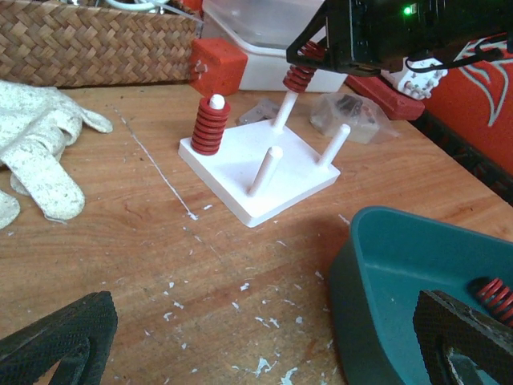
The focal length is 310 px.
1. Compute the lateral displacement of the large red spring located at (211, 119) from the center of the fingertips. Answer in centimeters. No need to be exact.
left by 5 cm
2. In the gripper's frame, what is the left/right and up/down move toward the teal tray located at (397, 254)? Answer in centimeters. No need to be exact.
right by 13 cm, then down by 11 cm
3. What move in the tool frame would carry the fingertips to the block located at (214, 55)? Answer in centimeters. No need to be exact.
left by 7 cm, then up by 6 cm, then forward by 36 cm
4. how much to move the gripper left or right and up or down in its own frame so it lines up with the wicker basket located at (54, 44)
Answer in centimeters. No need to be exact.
left by 20 cm, then up by 8 cm
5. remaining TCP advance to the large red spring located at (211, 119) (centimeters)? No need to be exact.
about 23 cm
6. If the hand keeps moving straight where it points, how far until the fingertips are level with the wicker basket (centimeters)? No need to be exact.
about 26 cm
